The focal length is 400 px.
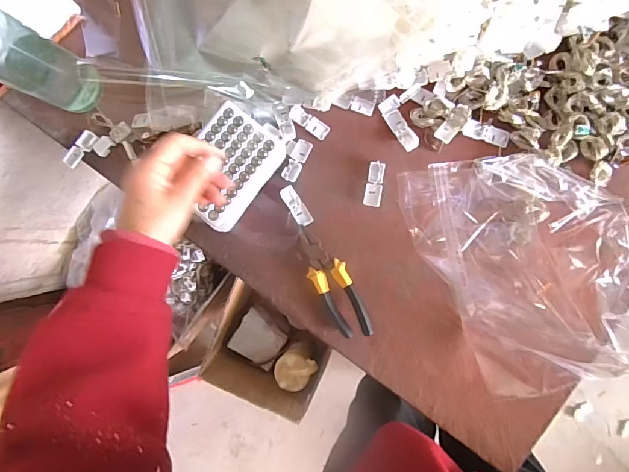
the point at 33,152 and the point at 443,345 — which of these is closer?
the point at 443,345

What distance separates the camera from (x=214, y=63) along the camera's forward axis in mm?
528

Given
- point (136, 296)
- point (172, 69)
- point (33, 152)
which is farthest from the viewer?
point (33, 152)

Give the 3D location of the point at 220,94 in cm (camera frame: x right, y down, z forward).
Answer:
(-12.6, -19.1, 52.9)

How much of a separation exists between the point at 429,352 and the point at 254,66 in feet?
1.395

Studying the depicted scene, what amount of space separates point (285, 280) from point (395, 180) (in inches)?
7.49

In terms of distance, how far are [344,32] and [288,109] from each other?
0.116m

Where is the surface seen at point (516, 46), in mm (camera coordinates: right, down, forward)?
(241, -227, 469)

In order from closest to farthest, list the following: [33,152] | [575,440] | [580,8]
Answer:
[580,8] < [33,152] < [575,440]

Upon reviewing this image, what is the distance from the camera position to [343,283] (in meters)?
0.500

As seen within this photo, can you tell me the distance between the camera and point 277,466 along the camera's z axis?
1294 millimetres

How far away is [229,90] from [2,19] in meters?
0.247

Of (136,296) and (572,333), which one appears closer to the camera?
(136,296)

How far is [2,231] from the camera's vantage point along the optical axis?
818 mm

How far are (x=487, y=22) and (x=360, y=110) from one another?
177 millimetres

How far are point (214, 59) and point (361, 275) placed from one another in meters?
0.346

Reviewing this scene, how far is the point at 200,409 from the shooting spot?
50.74 inches

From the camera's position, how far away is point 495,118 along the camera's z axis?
0.487 metres

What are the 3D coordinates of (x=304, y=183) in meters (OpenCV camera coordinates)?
(-0.013, -0.070, 0.523)

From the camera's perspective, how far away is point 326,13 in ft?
1.543

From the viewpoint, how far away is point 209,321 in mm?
1250

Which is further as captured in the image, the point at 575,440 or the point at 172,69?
the point at 575,440

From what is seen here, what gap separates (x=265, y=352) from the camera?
110.2cm
